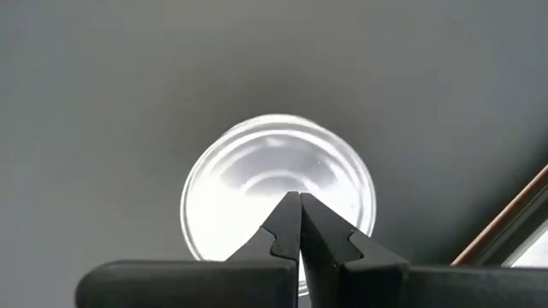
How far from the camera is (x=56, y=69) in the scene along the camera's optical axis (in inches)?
5.40

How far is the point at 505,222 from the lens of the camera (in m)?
0.161

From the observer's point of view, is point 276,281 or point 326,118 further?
point 326,118

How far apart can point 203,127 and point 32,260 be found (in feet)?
0.434

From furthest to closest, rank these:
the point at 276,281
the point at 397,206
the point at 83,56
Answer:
the point at 397,206 > the point at 83,56 > the point at 276,281

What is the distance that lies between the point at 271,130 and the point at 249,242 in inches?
3.21

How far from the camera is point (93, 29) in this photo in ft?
0.436

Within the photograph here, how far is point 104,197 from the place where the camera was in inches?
6.10

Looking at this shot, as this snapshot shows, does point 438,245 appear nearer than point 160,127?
No

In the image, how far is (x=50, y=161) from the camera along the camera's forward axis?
0.149 metres

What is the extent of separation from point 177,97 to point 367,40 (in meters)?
0.100

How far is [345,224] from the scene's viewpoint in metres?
0.077

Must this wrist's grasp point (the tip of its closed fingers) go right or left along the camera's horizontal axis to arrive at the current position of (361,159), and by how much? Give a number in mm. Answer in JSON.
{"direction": "right", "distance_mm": 37}

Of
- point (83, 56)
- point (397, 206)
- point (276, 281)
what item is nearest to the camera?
point (276, 281)

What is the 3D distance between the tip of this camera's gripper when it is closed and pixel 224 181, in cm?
4.8

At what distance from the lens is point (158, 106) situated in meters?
0.143

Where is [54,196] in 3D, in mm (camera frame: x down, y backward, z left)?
(23, -154, 123)

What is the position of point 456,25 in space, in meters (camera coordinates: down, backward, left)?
(-0.065, -0.136, -0.091)

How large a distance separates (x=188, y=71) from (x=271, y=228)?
0.099 metres

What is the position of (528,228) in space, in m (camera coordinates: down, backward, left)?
(0.041, -0.154, -0.142)

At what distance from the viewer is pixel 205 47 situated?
13.6 cm

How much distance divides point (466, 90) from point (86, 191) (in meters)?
0.212

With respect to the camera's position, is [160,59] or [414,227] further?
[414,227]

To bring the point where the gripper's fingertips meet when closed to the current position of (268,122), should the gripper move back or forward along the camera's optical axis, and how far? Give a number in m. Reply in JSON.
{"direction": "forward", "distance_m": 0.033}

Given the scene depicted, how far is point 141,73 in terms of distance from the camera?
139 millimetres

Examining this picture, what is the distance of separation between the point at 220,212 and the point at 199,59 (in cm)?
7.8

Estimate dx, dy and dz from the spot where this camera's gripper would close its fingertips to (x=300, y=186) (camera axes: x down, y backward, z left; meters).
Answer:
(-0.003, -0.034, -0.003)
